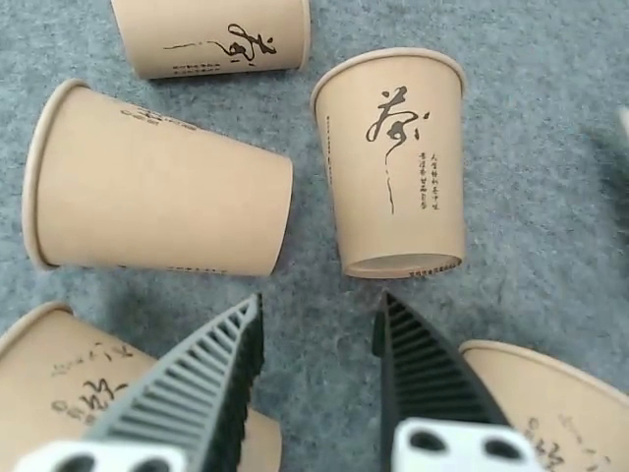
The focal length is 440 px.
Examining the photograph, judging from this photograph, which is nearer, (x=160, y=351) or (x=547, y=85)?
(x=160, y=351)

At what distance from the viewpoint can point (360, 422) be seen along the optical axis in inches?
7.21

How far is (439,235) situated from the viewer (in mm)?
167

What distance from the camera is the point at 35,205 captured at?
0.444ft

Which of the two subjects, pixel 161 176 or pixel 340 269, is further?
pixel 340 269

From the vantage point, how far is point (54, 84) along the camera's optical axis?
21.8 centimetres

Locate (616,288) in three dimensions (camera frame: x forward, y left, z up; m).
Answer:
(0.229, -0.157, -0.026)

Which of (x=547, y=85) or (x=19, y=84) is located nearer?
(x=19, y=84)

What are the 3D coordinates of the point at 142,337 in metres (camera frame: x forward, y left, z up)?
(0.181, 0.069, -0.040)

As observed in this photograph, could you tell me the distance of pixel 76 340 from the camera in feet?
0.436

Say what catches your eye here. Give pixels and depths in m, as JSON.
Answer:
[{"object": "cup", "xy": [398, 167], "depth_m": 0.173}]

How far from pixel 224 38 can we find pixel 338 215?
94 millimetres

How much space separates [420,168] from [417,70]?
0.041 m

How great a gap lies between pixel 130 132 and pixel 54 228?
39mm

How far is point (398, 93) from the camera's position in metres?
0.175

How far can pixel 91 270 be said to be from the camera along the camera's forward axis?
0.188 meters

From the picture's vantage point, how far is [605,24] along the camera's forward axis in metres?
0.303

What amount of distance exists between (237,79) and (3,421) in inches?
7.26
